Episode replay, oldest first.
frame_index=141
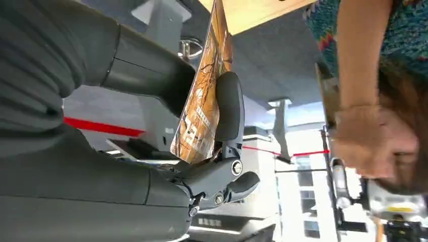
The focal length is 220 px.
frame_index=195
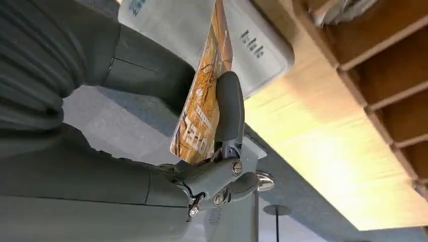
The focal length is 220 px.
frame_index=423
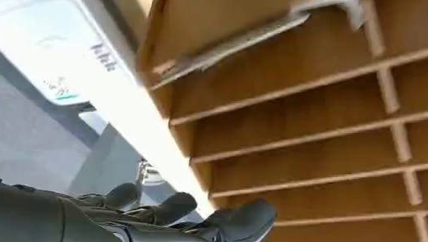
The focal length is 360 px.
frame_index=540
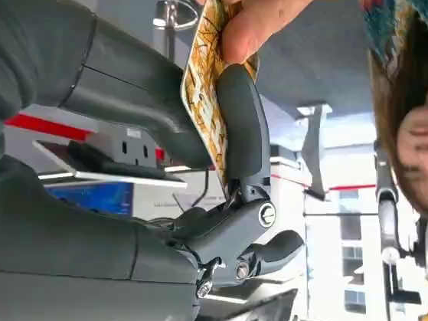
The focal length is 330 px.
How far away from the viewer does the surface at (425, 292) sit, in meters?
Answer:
1.45 m
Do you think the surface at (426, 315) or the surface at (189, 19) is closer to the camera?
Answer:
the surface at (426, 315)
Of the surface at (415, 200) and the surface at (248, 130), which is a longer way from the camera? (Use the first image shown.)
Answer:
the surface at (248, 130)
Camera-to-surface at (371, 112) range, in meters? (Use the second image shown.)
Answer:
0.11 m
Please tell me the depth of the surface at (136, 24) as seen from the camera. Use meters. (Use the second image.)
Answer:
0.17 m
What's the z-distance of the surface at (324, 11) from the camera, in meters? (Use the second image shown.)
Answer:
0.10 m
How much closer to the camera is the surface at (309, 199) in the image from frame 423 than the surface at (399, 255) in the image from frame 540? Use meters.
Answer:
1.31 m
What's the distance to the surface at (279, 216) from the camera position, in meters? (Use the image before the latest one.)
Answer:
0.20 m
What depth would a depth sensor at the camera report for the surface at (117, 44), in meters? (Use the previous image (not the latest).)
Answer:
0.21 m
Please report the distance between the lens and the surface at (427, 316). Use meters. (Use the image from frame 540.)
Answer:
1.41 m
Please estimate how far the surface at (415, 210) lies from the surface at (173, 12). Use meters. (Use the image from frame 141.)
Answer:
1.90 m
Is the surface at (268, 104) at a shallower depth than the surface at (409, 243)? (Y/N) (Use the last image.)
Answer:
N
